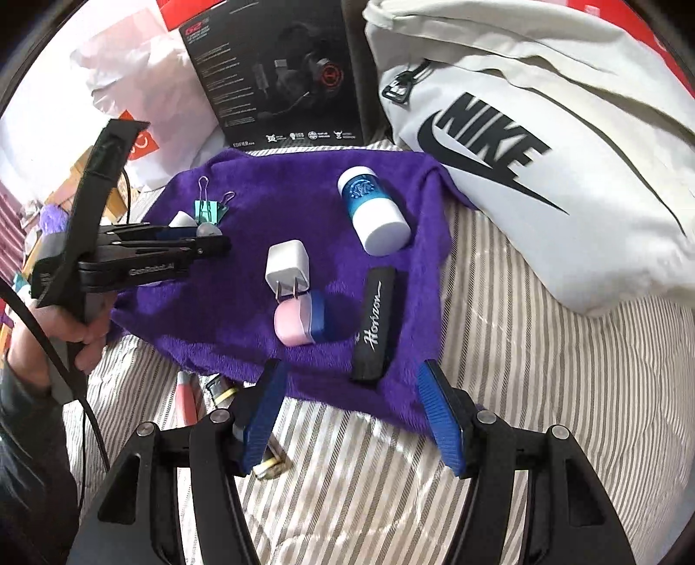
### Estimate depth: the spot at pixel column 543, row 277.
about 16.7 cm

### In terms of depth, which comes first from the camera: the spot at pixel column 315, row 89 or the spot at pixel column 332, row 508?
the spot at pixel column 332, row 508

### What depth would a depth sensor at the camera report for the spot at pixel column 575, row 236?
about 11.9 cm

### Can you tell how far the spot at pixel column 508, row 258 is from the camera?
about 19.0 cm

